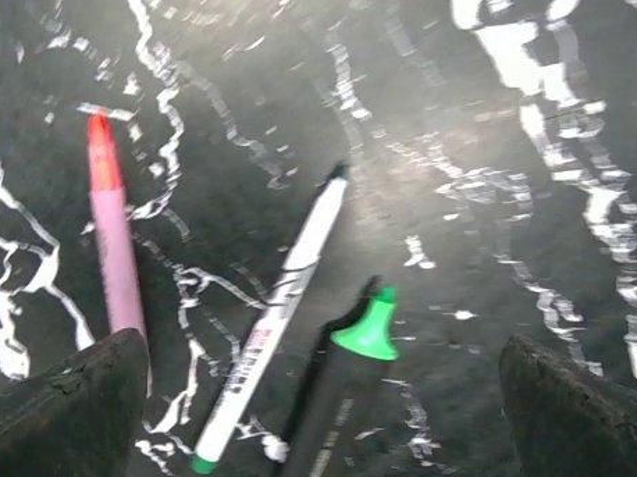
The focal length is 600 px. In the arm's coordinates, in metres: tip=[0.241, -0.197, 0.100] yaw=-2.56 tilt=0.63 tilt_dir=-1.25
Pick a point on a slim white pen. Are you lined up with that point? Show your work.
Slim white pen: at (303, 257)
Where the gripper would land if lowered straight down: (285, 260)
Gap right in the picture ≈ 0.007 m
Gap up in the picture ≈ 0.000 m
Picture right, in the arm's axes = (cos(yaw), sin(yaw)) = (cos(-2.56), sin(-2.56)) = (-0.836, -0.549)
Picture up, in the arm's axes = (-sin(yaw), cos(yaw)) = (0.549, -0.836)
Move = gap right * picture right + gap up * picture up = 0.007 * (-0.836, -0.549) + 0.000 * (0.549, -0.836) = (-0.006, -0.004) m
Goal = tip + move = (0.241, -0.197) + (-0.006, -0.004) = (0.235, -0.201) m
Length of the move = sqrt((-0.006)^2 + (-0.004)^2) = 0.007 m
Lined up (within 0.02 m)? 0.007 < 0.02, so yes
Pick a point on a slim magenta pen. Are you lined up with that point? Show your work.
Slim magenta pen: at (106, 189)
Where the gripper would land if lowered straight down: (285, 260)
Gap right in the picture ≈ -0.061 m
Gap up in the picture ≈ 0.028 m
Picture right, in the arm's axes = (cos(yaw), sin(yaw)) = (cos(-2.56), sin(-2.56)) = (-0.836, -0.549)
Picture up, in the arm's axes = (-sin(yaw), cos(yaw)) = (0.549, -0.836)
Move = gap right * picture right + gap up * picture up = -0.061 * (-0.836, -0.549) + 0.028 * (0.549, -0.836) = (0.066, 0.010) m
Goal = tip + move = (0.241, -0.197) + (0.066, 0.010) = (0.307, -0.187) m
Length of the move = sqrt(0.066^2 + 0.010^2) = 0.067 m
Lined up (within 0.02 m)? 0.067 >= 0.02, so no
